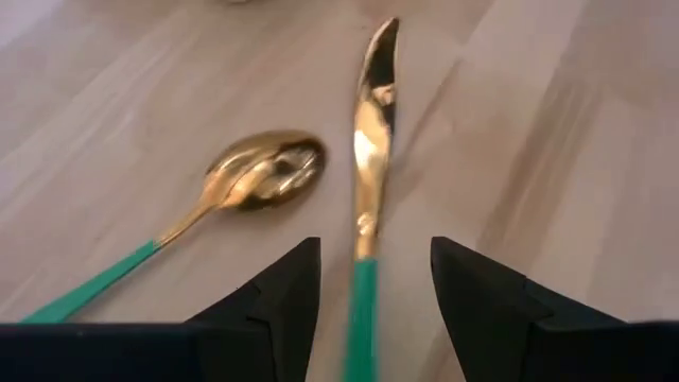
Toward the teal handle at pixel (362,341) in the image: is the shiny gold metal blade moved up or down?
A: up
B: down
B
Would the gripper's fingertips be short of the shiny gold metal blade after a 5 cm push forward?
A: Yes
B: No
A
